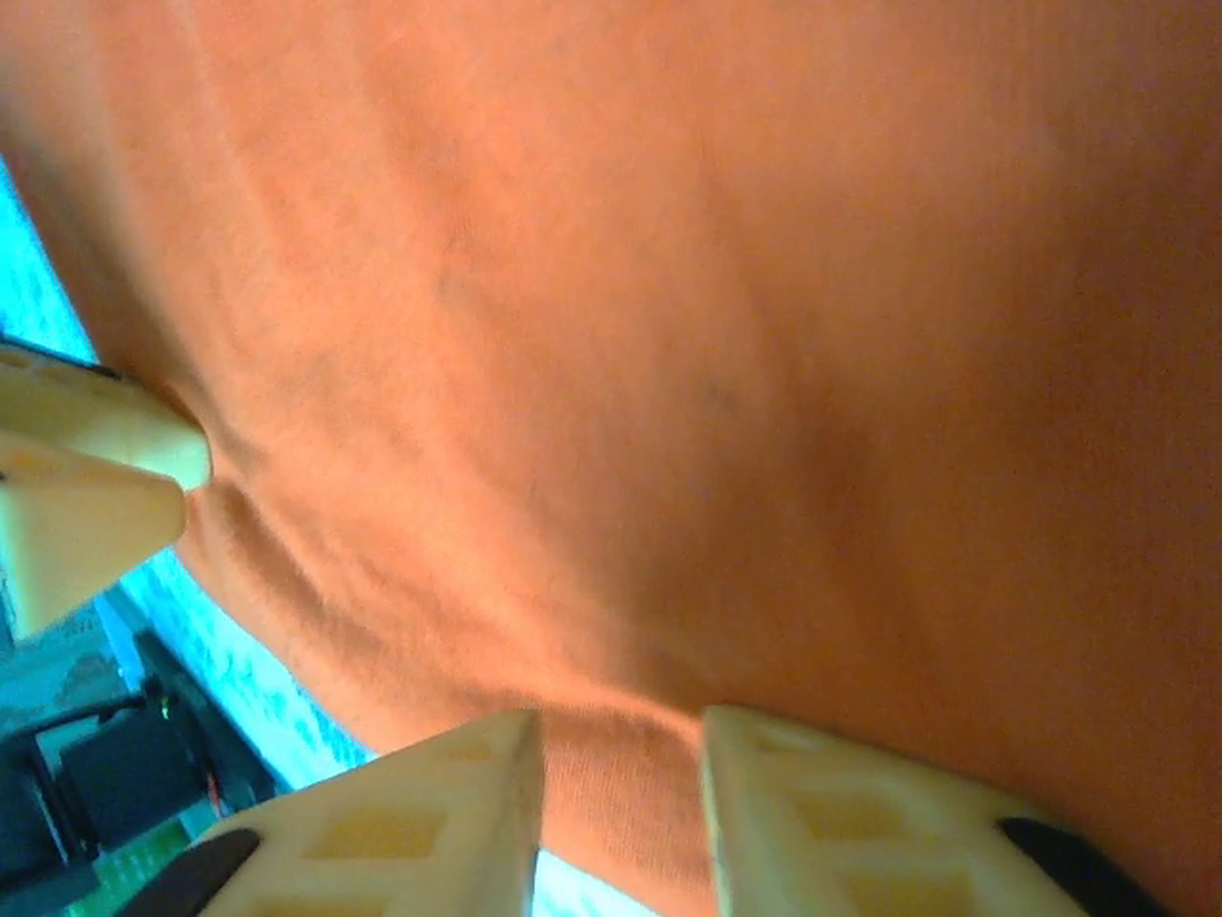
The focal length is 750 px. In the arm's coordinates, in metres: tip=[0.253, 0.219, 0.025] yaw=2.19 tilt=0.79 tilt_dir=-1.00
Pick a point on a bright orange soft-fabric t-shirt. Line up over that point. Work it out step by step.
Bright orange soft-fabric t-shirt: at (646, 362)
Going straight down, the gripper lands at: (670, 708)
Offset right in the image ≈ -0.004 m
Offset up in the image ≈ 0.046 m
Image right, in the arm's axes = (cos(yaw), sin(yaw)) = (cos(2.19), sin(2.19)) = (-0.580, 0.814)
Image up, in the arm's axes = (-sin(yaw), cos(yaw)) = (-0.814, -0.580)
Move = offset right × image right + offset up × image up = -0.004 × (-0.580, 0.814) + 0.046 × (-0.814, -0.580) = (-0.035, -0.030) m
Target = tip + move = (0.253, 0.219) + (-0.035, -0.030) = (0.218, 0.189) m
Length of the move = √((-0.035)² + (-0.030)²) = 0.046 m
Lined up already (within 0.02 m)? 0.046 ≥ 0.02, so no
